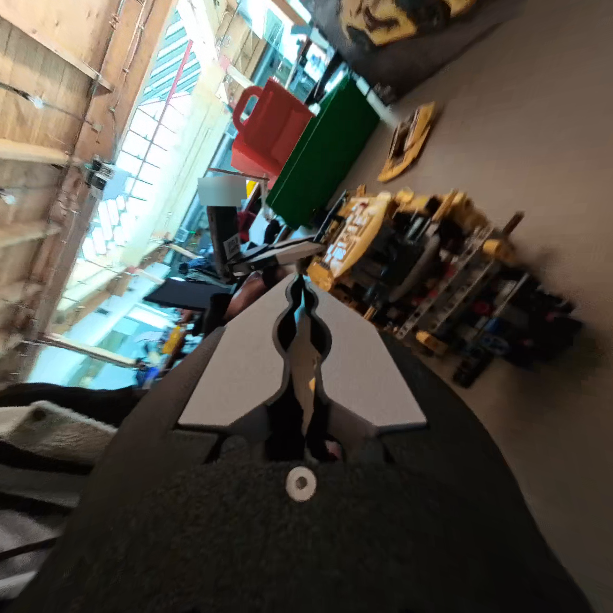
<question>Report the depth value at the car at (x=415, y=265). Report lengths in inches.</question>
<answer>6.6 inches</answer>
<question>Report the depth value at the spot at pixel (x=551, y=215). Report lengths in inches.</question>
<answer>6.3 inches</answer>
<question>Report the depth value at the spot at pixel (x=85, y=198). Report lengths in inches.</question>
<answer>165.0 inches</answer>
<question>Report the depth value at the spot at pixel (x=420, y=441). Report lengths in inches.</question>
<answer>2.4 inches</answer>
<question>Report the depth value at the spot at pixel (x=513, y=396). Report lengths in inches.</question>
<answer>5.4 inches</answer>
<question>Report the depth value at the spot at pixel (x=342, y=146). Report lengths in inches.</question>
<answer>20.7 inches</answer>
